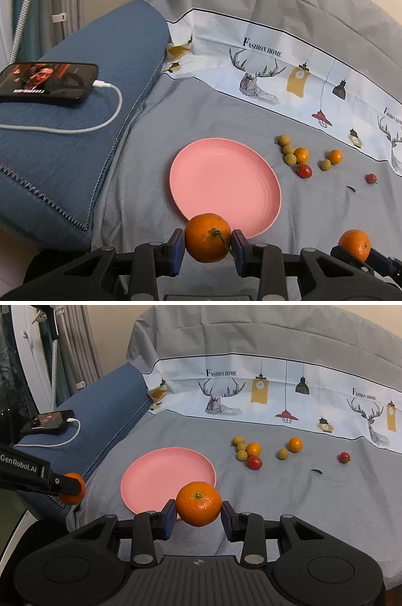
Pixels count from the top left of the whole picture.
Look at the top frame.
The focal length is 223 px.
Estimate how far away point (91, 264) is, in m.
0.081
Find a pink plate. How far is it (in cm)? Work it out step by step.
Location: (221, 181)
Opposite edges: (170, 167), (281, 201)
Size in pixels = √((281 − 170)² + (201 − 167)²) = 116 px
True size ≈ 20.2 cm
Distance = focal length × true size / size in pixels = 223 × 20.2 / 116 = 38.8 cm
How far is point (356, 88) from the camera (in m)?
0.615
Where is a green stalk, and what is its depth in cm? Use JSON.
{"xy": [217, 233], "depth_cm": 13.3}
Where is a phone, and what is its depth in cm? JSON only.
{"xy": [46, 81], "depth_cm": 20.2}
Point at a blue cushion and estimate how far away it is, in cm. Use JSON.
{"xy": [50, 166], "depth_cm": 19.0}
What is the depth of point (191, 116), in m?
0.463
